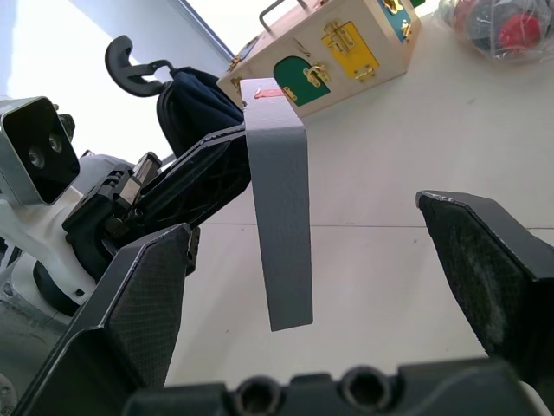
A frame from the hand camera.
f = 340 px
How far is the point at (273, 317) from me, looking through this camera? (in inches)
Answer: About 3.8 inches
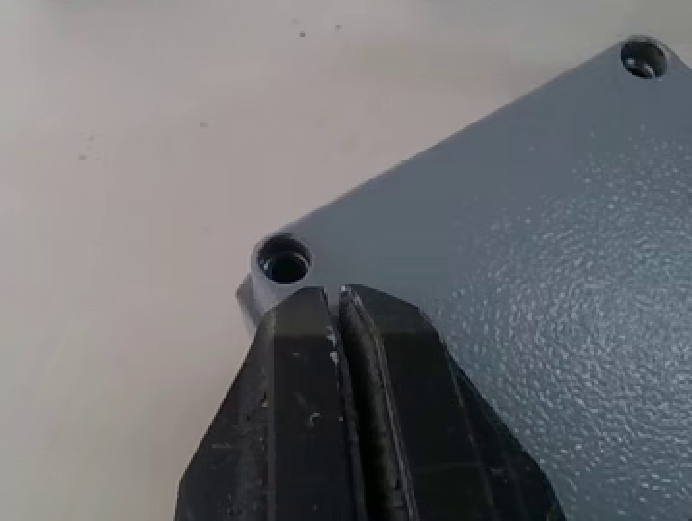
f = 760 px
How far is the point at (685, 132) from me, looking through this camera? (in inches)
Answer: About 4.6 inches
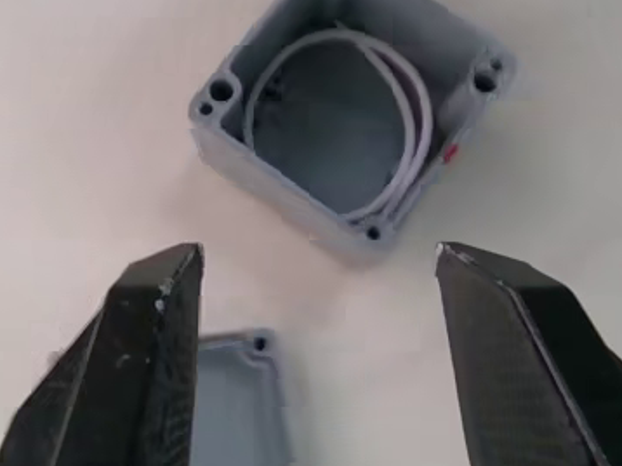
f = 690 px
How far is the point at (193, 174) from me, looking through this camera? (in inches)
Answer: About 9.3 inches
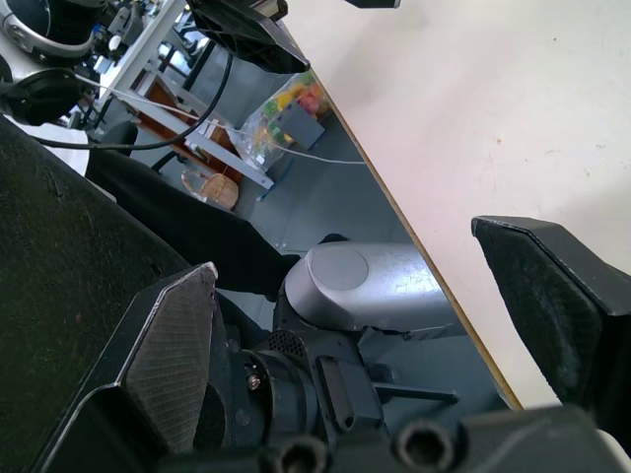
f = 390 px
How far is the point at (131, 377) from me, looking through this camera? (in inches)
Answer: About 2.5 inches
